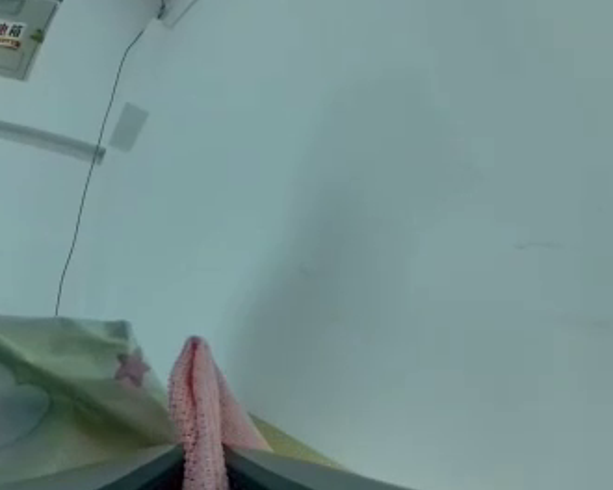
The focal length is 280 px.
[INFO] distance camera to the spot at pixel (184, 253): 24.7 inches
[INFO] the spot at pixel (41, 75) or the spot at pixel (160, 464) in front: the spot at pixel (160, 464)
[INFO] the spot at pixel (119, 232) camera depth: 34.8 inches
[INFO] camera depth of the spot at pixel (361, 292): 15.0 inches
